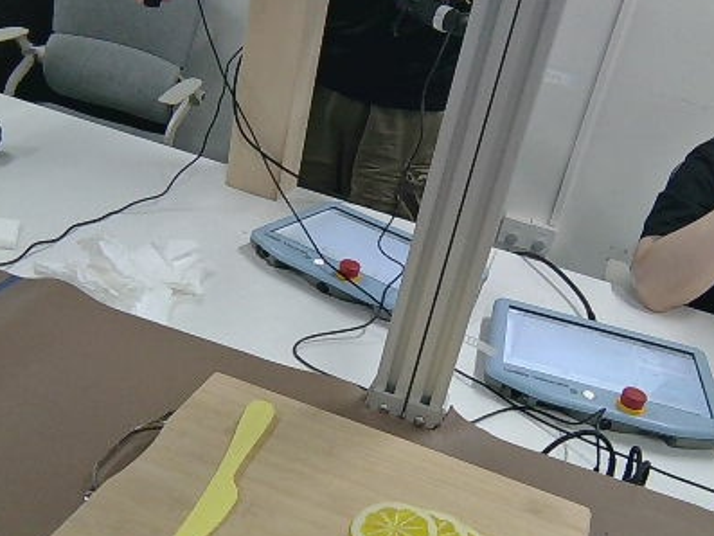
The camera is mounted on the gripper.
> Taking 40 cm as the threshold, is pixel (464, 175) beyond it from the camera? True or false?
true
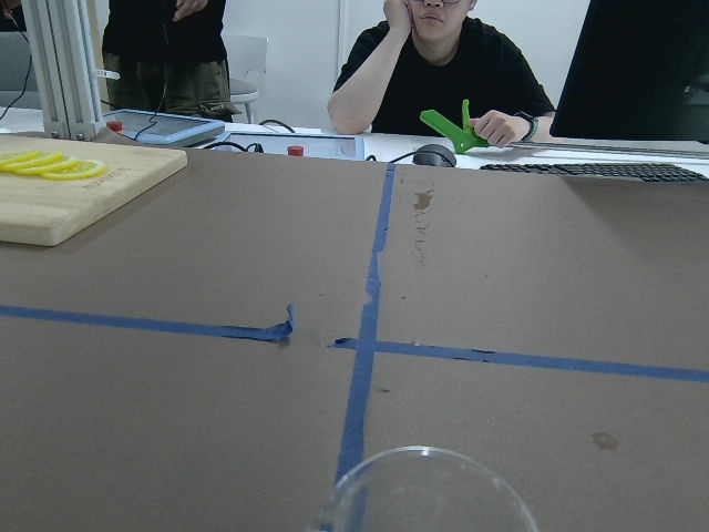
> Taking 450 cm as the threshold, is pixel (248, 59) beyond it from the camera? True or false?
false
